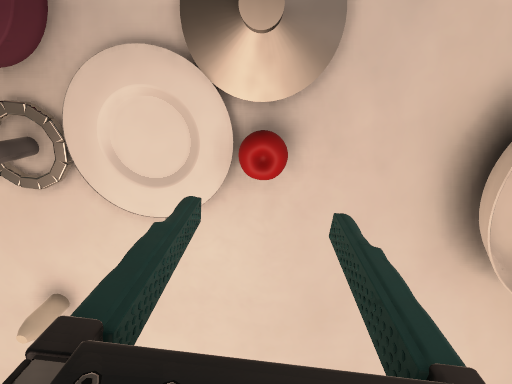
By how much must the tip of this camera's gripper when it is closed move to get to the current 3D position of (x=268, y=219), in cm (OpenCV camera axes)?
(1.2, 2.4, 22.2)

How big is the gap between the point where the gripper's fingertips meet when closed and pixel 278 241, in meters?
0.243

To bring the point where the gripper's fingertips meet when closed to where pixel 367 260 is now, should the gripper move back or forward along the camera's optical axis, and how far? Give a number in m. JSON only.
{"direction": "back", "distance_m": 0.051}

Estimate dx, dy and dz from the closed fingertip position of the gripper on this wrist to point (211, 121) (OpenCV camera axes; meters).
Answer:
(-0.062, -0.103, 0.166)

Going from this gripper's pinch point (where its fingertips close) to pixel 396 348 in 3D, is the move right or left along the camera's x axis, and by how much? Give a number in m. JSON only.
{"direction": "right", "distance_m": 0.036}

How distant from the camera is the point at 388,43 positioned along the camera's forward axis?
0.306 m

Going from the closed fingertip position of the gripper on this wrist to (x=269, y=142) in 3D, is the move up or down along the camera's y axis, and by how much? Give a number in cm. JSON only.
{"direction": "up", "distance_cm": 7.0}

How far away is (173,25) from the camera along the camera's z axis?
1.016 ft

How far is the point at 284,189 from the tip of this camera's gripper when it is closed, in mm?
209

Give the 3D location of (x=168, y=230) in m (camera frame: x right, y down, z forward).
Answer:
(-0.040, 0.017, 0.122)

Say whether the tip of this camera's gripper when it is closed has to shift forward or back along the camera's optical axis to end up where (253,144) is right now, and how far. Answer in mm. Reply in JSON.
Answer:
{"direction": "forward", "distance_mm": 128}

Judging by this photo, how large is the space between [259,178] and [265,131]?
0.054 meters

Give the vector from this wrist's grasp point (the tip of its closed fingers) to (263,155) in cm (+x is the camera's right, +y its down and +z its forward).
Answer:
(0.2, -5.7, 13.8)

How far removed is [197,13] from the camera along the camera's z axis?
28.8 centimetres

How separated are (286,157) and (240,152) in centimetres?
5.3

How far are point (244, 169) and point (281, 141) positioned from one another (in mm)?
53

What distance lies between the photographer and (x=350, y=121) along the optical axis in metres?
0.338

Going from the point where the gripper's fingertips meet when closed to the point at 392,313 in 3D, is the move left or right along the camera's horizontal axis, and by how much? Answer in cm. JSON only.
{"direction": "right", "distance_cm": 3.9}

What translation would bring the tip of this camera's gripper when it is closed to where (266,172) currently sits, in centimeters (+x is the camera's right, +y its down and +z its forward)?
(0.6, -3.8, 13.6)

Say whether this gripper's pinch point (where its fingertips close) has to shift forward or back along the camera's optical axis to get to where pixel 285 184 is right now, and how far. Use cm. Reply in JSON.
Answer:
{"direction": "forward", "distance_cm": 20.3}
